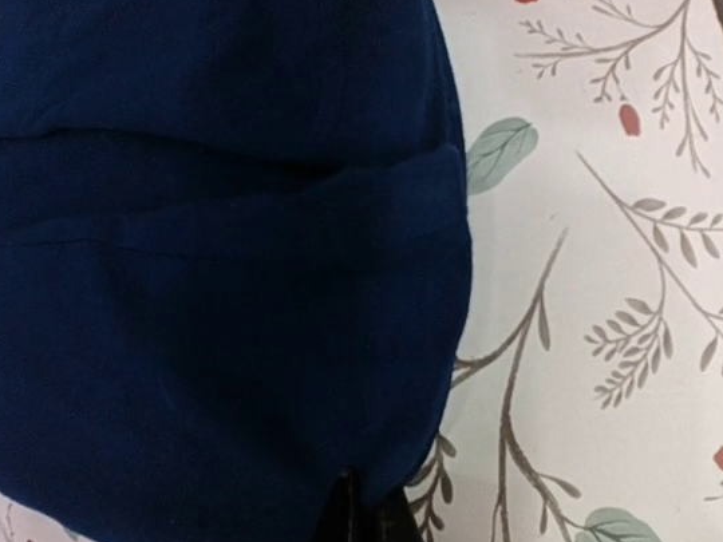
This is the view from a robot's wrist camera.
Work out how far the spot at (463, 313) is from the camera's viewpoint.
The depth is 4 inches.
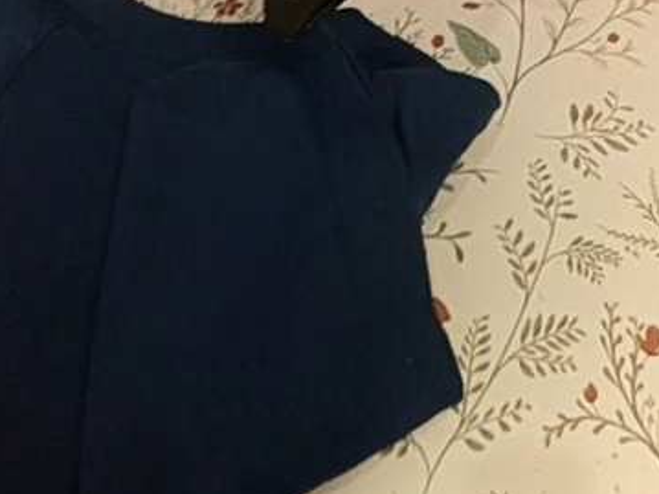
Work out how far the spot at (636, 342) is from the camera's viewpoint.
The depth is 8 inches.
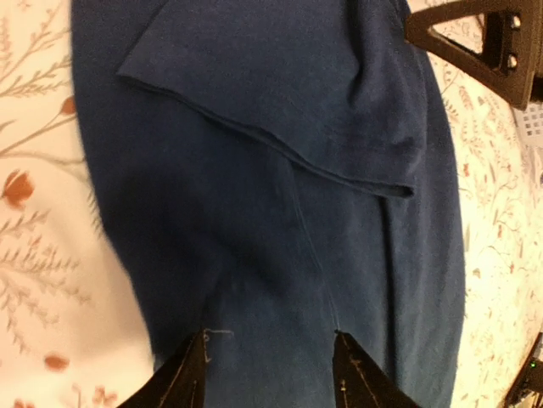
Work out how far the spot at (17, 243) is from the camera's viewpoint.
The depth is 3 inches.
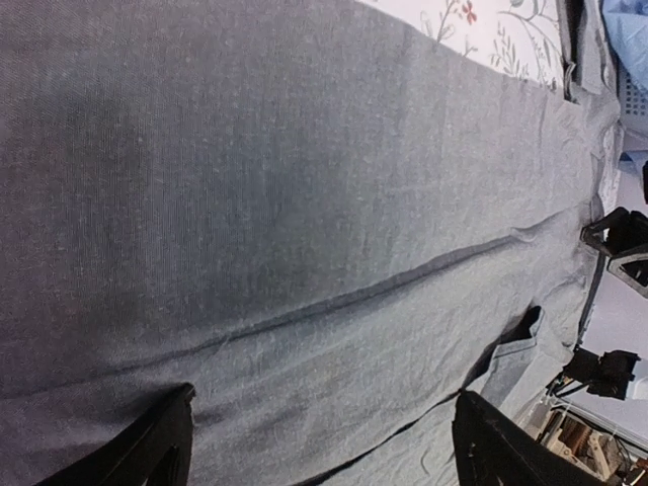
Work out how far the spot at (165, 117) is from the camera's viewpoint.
The depth is 3 inches.
